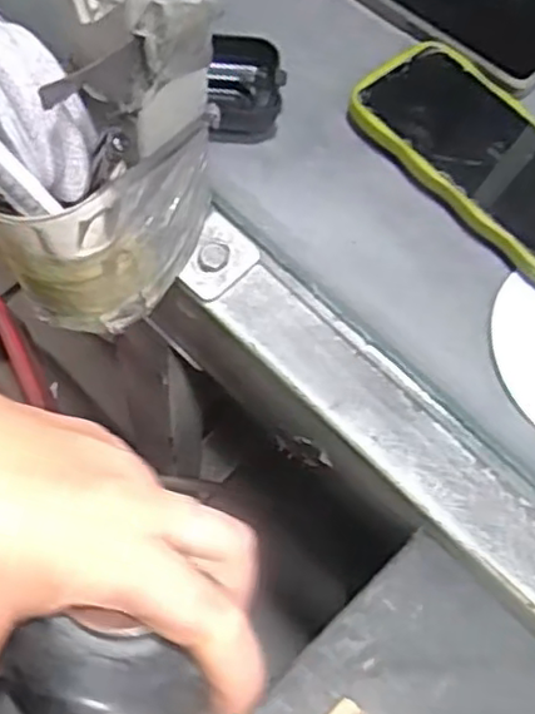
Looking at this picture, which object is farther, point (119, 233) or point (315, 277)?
point (315, 277)

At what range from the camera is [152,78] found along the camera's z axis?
28.7 centimetres

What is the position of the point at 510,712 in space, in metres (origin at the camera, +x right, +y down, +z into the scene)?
(0.109, 0.161, 0.348)

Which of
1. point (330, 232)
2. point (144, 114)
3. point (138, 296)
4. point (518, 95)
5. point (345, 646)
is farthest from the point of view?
point (518, 95)

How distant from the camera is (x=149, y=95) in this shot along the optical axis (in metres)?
0.30

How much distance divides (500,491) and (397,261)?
0.13m

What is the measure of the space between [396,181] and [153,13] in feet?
0.67

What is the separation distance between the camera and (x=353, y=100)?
1.463 ft

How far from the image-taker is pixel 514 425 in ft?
1.28

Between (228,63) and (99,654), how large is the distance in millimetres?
345

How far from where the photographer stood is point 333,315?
404 millimetres

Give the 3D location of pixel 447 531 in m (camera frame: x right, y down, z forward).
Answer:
(0.083, 0.082, 0.363)

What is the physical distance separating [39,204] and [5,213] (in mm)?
15

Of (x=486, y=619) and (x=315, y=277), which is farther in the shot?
(x=315, y=277)

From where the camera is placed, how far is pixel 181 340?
0.46 m

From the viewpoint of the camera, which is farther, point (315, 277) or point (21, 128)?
point (315, 277)

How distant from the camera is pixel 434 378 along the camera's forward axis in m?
0.40

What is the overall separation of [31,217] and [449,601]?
10.12 inches

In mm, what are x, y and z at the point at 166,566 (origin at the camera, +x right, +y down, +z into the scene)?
(-28, 59, 209)

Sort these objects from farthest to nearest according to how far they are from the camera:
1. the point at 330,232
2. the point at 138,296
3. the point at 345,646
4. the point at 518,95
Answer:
the point at 518,95 → the point at 330,232 → the point at 138,296 → the point at 345,646

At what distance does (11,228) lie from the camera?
1.099ft

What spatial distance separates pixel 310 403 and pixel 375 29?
0.814ft

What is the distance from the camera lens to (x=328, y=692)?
0.34 meters
